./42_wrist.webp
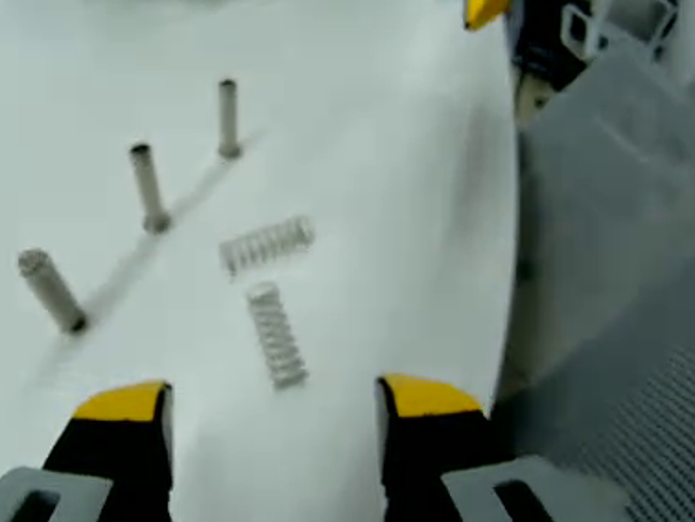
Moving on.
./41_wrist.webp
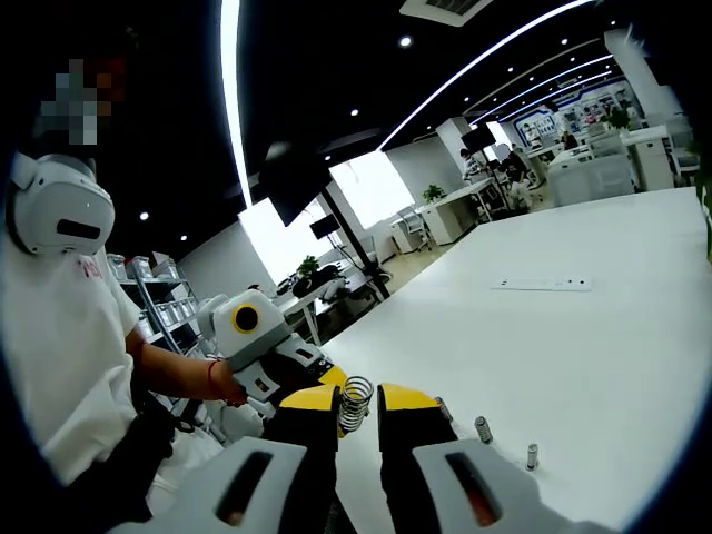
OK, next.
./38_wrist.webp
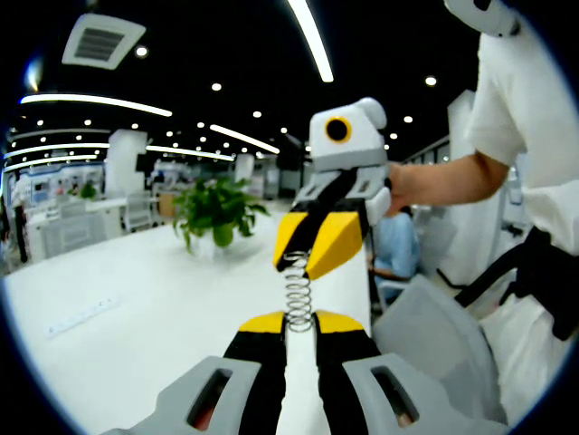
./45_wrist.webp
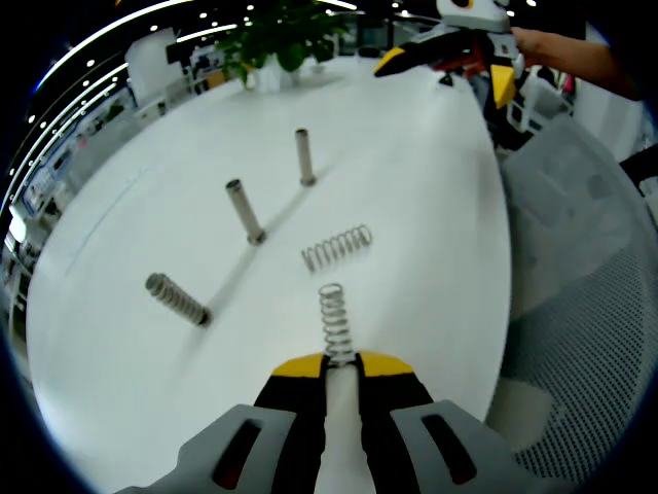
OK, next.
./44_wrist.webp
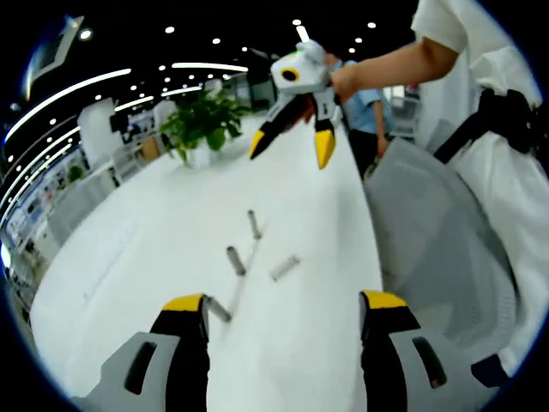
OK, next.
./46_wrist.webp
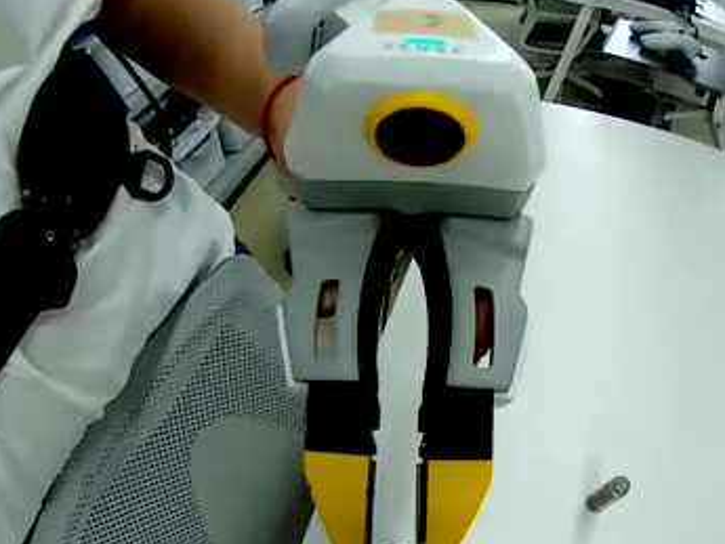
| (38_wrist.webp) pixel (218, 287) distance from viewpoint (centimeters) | 48 |
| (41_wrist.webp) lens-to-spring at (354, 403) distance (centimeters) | 11 |
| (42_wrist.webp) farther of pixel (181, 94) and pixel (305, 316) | pixel (181, 94) |
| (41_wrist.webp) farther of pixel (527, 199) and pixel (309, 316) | pixel (527, 199) |
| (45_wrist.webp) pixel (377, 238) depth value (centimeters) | 17 |
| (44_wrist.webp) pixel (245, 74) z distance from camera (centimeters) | 407 |
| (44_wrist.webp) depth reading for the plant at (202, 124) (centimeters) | 56 |
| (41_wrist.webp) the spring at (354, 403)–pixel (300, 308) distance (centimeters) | 214 |
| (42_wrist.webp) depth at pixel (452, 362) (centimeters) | 20 |
